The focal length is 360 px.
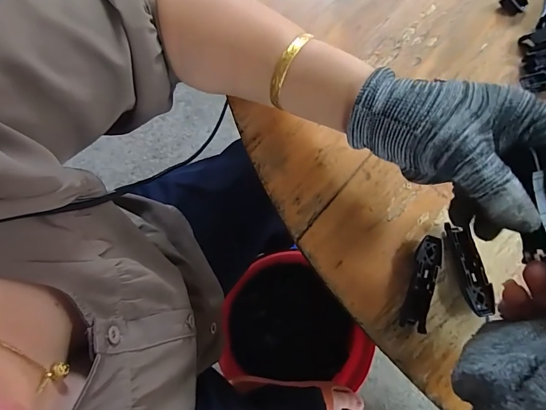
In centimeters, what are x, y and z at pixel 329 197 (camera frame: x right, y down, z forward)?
(4.5, -0.6, 28.7)

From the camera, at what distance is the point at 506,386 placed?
174mm

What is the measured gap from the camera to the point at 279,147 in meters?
0.299

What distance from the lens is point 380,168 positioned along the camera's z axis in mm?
292

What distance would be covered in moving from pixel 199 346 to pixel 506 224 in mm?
329

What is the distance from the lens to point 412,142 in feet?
0.649

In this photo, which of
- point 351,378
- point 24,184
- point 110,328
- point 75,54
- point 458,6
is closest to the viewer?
point 24,184

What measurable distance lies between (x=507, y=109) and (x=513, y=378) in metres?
0.136

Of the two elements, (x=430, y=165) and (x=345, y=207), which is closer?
(x=430, y=165)

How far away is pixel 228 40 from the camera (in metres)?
0.256

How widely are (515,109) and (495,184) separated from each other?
4.3 cm

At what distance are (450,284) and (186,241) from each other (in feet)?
1.138

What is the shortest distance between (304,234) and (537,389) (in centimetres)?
16.3

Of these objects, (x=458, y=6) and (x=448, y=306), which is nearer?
(x=448, y=306)

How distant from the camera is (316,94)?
239 mm

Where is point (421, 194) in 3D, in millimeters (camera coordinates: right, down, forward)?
(119, -8, 288)

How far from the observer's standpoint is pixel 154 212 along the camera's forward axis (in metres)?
0.501

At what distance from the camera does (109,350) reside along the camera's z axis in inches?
9.96

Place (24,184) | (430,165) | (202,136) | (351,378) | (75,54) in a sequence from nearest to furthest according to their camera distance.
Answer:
(24,184)
(430,165)
(75,54)
(351,378)
(202,136)

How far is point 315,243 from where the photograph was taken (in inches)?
10.99

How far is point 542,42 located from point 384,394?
3.075 feet

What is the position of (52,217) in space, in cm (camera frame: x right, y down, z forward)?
(-15.2, 0.8, 24.8)

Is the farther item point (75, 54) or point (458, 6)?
point (458, 6)
